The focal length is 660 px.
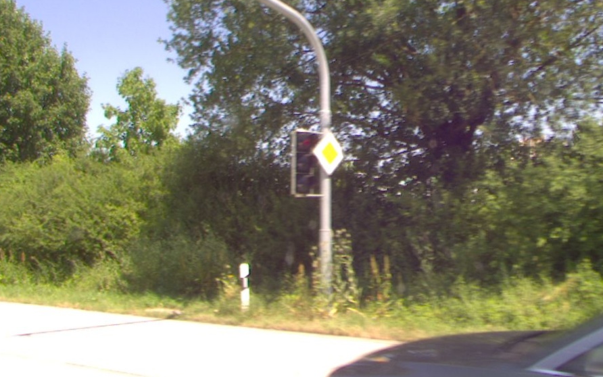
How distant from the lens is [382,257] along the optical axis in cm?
1497

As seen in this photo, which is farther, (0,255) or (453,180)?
(0,255)

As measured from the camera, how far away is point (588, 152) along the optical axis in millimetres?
11984

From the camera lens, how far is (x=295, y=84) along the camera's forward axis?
570 inches

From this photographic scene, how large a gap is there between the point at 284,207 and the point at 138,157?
8021 millimetres

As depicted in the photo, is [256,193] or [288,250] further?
[256,193]

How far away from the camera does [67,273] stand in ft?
71.0

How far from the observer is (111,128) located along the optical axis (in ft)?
82.0

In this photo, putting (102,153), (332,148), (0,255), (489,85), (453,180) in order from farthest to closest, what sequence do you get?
(102,153), (0,255), (453,180), (489,85), (332,148)

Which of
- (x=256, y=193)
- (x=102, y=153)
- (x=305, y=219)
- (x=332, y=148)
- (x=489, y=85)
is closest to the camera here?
(x=332, y=148)

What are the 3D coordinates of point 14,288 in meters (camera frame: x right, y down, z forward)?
(-7.37, 2.53, 18.13)

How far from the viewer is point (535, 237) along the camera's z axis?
12.7 meters

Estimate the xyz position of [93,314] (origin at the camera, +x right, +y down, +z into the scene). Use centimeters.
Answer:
(-418, 248, 1399)

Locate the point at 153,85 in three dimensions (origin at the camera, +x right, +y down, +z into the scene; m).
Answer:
(-5.37, -3.64, 25.58)

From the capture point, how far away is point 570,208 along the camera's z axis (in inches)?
483

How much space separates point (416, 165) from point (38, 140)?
2258 centimetres

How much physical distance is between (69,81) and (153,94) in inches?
482

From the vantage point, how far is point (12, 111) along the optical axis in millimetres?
33755

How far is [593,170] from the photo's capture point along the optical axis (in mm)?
12083

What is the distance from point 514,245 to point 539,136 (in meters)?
2.15

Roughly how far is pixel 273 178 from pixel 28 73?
64.1ft

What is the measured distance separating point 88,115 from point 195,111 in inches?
778
